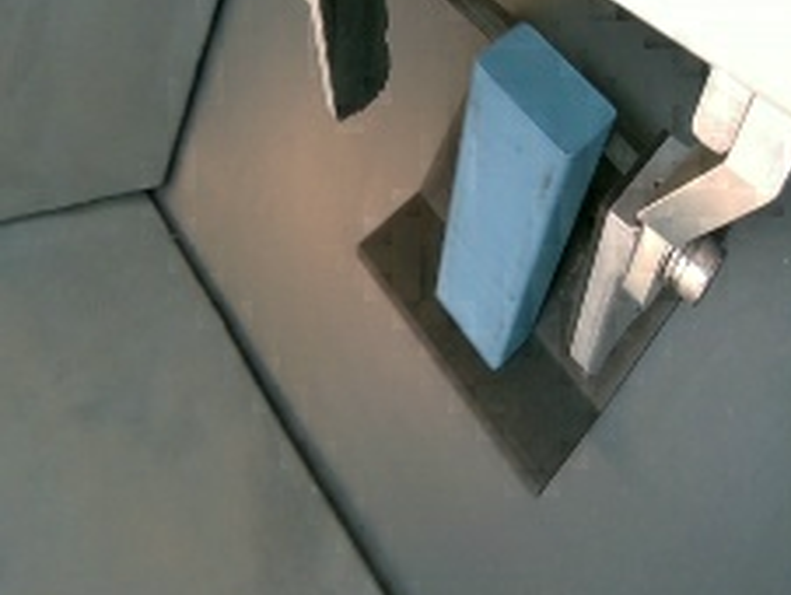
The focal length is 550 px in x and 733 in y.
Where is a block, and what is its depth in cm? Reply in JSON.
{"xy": [537, 131], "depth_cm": 16.1}
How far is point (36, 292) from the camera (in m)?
0.37
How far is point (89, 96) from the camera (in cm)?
36.3
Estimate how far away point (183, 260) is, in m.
0.39
